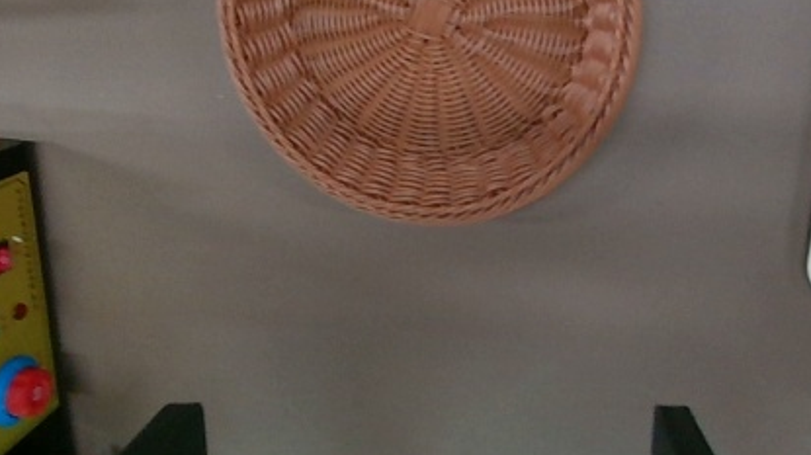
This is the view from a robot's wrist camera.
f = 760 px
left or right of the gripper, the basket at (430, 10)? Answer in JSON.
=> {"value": "left"}
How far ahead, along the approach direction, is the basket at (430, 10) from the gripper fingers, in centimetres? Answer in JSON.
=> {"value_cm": 41.6}
